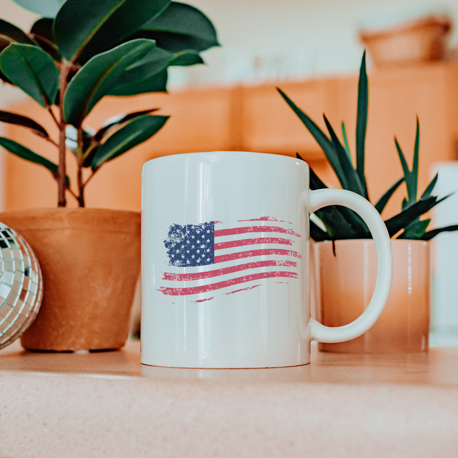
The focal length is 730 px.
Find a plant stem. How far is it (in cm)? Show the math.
Position in the image: (61, 135)
Edges: (60, 205), (64, 59)
Size in pixels = sqrt((64 - 60)^2 + (205 - 59)^2) = 146 px
True size: about 9.7 cm
Depth = focal length * true size / size in pixels = 730 * 9.7 / 146 = 48.5 cm
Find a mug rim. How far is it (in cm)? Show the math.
Position in the image: (230, 153)
Edges: (146, 161), (308, 164)
Size in pixels = sqrt((308 - 146)^2 + (164 - 161)^2) = 162 px
True size: about 8.1 cm
Depth = focal length * true size / size in pixels = 730 * 8.1 / 162 = 36.5 cm
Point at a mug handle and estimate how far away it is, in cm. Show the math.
Position in the image: (381, 265)
Edges: (355, 193), (357, 335)
Size in pixels = sqrt((357 - 355)^2 + (335 - 193)^2) = 142 px
True size: about 7.2 cm
Depth = focal length * true size / size in pixels = 730 * 7.2 / 142 = 37.0 cm
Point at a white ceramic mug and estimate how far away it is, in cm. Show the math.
Position in the image: (238, 261)
Edges: (152, 160), (309, 358)
Size in pixels = sqrt((309 - 152)^2 + (358 - 160)^2) = 253 px
True size: about 12.3 cm
Depth = focal length * true size / size in pixels = 730 * 12.3 / 253 = 35.5 cm
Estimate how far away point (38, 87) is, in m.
0.447
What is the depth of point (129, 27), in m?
0.443
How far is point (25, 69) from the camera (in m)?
0.429
